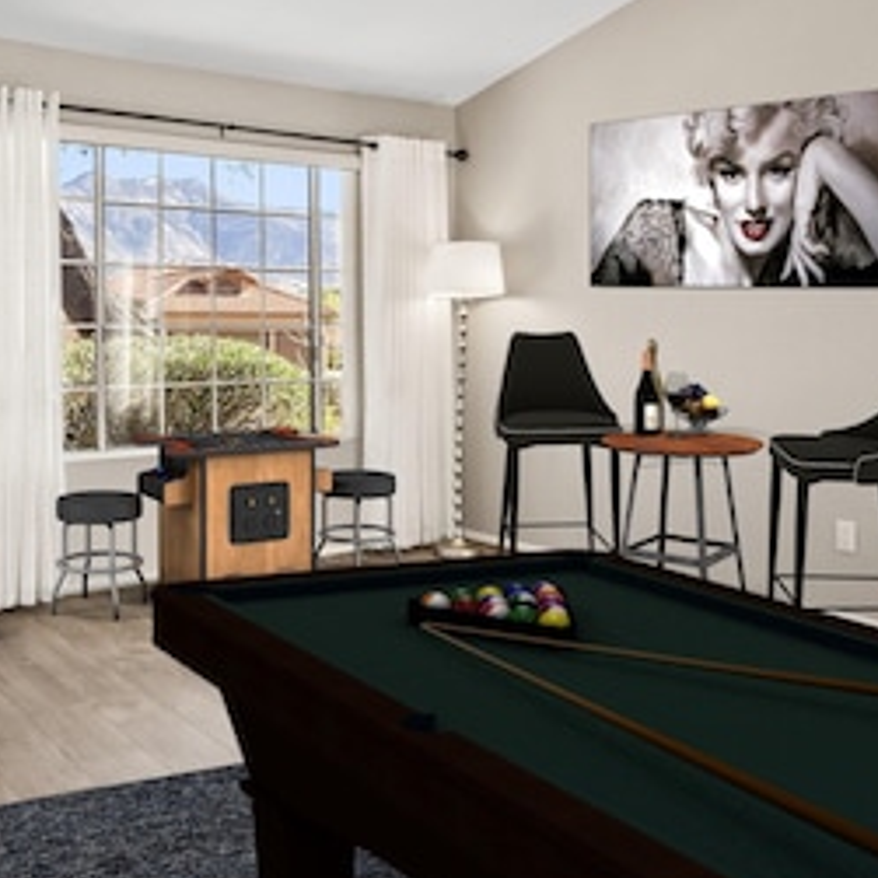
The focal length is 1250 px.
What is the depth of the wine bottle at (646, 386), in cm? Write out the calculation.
Endpoints: (648, 339), (648, 433)
Actual span ≈ 36.3 cm
Span in the image = 433 - 339 = 94 px
Depth = focal length × actual span / span in the image = 1250 × 36.3 / 94 = 482.7 cm
